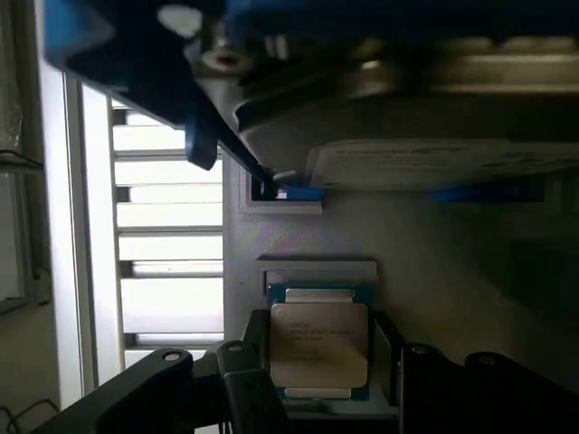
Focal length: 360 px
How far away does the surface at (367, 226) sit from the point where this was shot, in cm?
17.7 centimetres
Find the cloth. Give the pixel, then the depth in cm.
no cloth visible
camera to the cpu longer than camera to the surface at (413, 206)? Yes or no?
no
